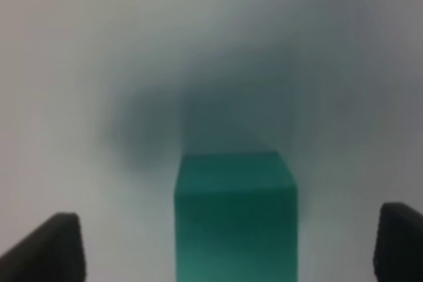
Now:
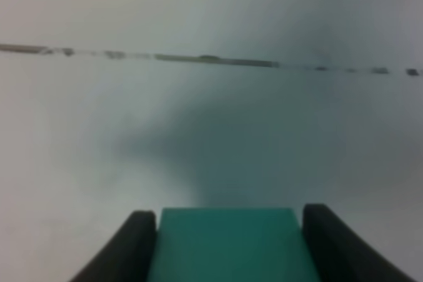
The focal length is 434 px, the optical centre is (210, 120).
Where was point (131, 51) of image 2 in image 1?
out of view
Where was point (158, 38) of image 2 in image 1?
out of view
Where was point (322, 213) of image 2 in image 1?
moved
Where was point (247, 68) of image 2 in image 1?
out of view
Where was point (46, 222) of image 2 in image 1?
out of view
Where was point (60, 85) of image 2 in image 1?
out of view
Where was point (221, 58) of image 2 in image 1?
out of view
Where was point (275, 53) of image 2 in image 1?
out of view
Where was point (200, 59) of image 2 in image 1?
out of view
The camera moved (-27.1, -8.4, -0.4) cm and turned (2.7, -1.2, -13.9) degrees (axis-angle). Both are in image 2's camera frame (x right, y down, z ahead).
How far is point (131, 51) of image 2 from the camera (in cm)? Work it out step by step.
Same point in image 1: out of view, so can't triangulate
Depth ≈ 16.5 cm
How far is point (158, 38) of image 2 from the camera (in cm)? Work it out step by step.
Same point in image 1: out of view, so can't triangulate
Depth ≈ 16.4 cm
